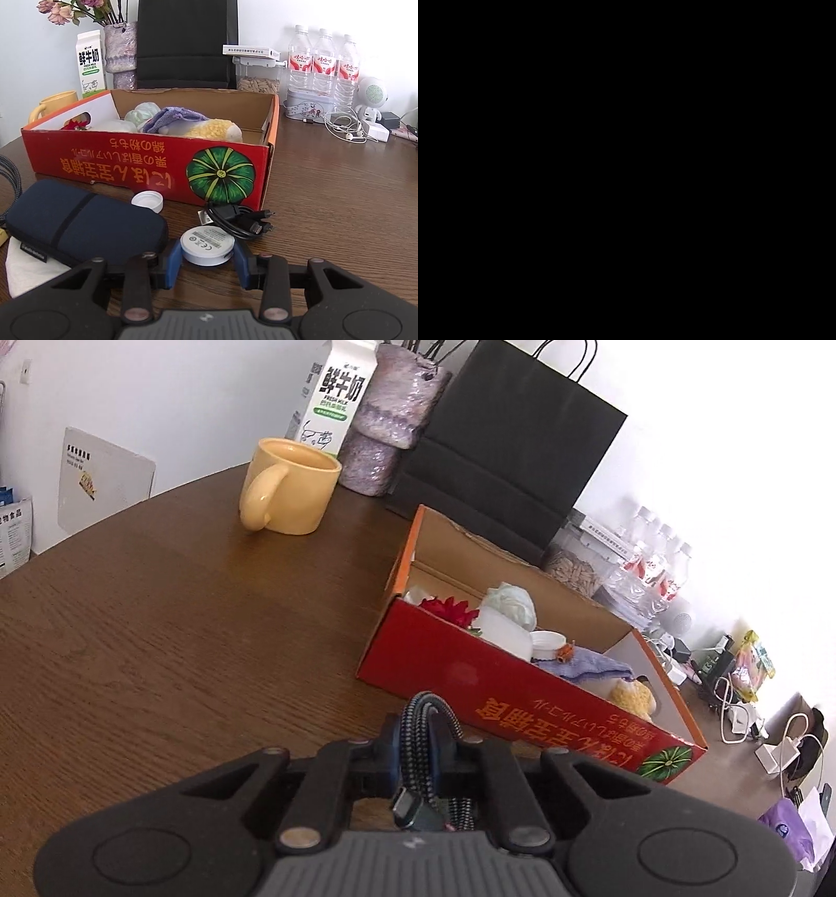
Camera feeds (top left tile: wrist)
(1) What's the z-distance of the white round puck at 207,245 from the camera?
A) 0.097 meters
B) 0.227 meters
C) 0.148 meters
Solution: C) 0.148 meters
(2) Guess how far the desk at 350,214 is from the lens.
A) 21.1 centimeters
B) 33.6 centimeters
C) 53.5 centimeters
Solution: A) 21.1 centimeters
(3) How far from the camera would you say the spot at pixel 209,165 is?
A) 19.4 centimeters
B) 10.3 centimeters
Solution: A) 19.4 centimeters
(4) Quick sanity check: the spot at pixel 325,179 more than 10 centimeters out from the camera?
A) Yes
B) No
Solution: A) Yes
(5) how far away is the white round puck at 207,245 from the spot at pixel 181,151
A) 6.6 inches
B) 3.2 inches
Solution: B) 3.2 inches
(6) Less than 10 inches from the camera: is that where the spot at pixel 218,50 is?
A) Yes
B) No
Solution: B) No
